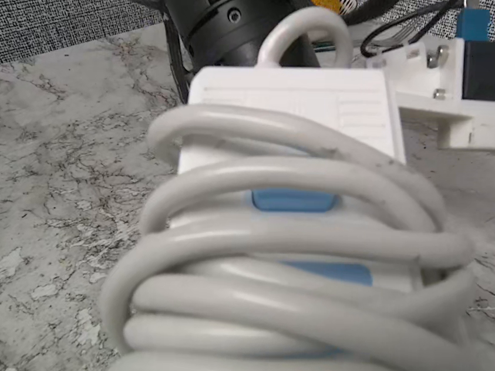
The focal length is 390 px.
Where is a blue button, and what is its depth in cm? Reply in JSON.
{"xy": [273, 200], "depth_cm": 7.9}
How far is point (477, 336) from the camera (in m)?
0.22
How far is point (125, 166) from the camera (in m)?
0.37
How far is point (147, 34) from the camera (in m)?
0.66
